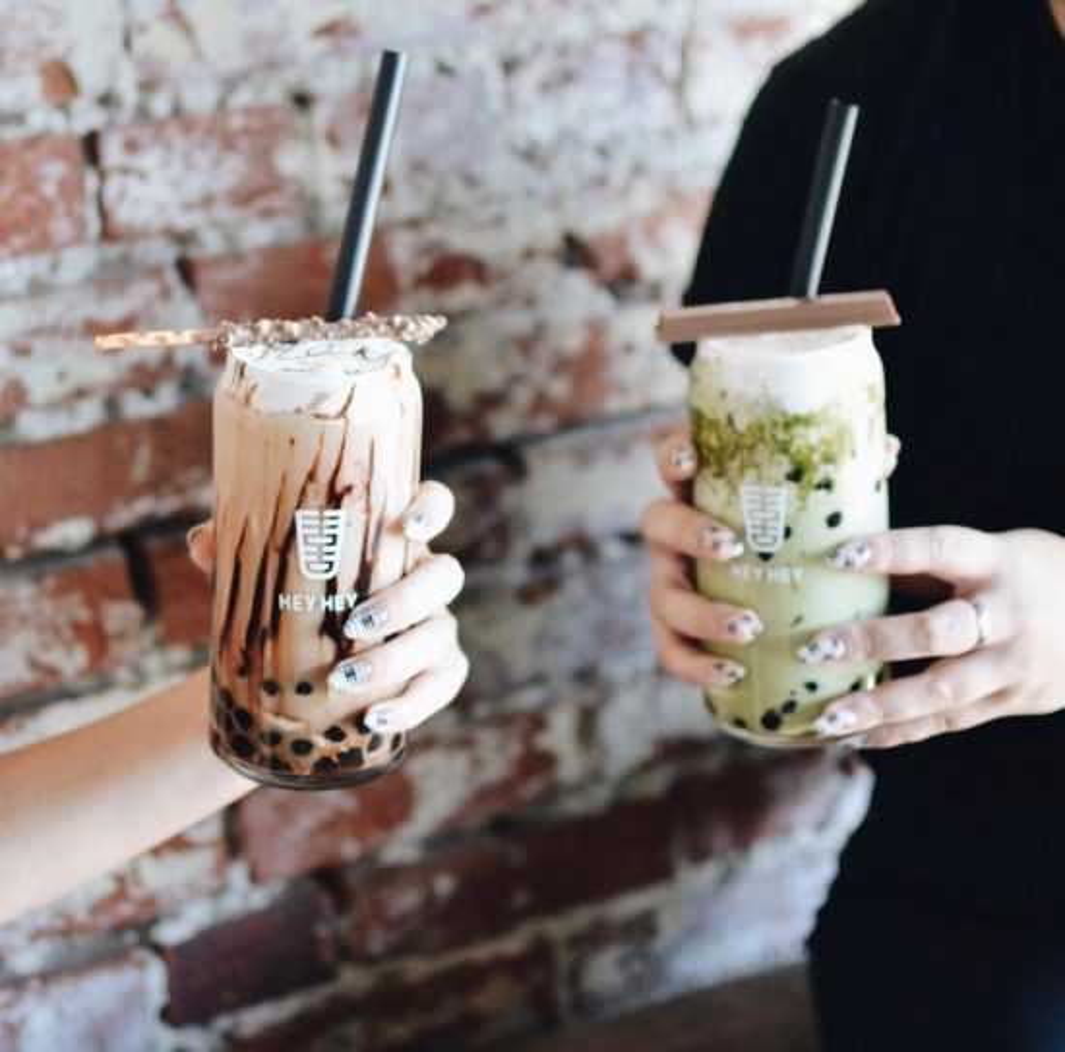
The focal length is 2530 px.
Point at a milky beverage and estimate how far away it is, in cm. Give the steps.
Location: (304, 541)
Opposite edges: (285, 785), (324, 324)
Size in pixels = √((324 − 285)² + (785 − 324)²) = 463 px
Physical size ≈ 15.9 cm
Distance from the camera = focal length × physical size ÷ size in pixels = 2530 × 15.9 ÷ 463 = 86.9 cm
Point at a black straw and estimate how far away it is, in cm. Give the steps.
Location: (366, 188)
Opposite edges: (337, 320), (395, 51)
Size in pixels = √((395 − 337)² + (320 − 51)²) = 275 px
Physical size ≈ 9.7 cm
Distance from the camera = focal length × physical size ÷ size in pixels = 2530 × 9.7 ÷ 275 = 89.2 cm
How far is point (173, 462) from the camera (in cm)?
105.4
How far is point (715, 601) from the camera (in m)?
0.955
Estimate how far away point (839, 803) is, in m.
1.286
